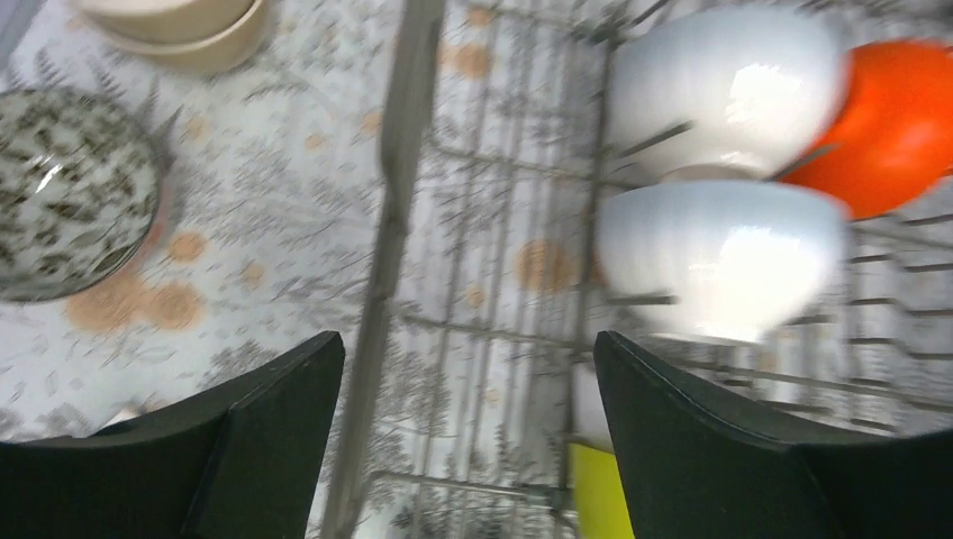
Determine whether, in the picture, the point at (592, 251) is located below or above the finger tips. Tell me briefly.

In the picture, the point at (592, 251) is above the finger tips.

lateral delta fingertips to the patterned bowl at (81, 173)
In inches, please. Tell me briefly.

My estimate is 9.6 in to the left.

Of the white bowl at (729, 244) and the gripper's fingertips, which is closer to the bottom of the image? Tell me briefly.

The gripper's fingertips are closer to the bottom edge than the white bowl at (729, 244).

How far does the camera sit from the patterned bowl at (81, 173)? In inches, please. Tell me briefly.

It's 11.6 in away.

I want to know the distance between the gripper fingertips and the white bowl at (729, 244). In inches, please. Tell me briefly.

My estimate: 5.1 in.

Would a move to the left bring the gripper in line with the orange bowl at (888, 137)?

no

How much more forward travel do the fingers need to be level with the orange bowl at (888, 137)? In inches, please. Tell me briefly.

About 5.8 in.

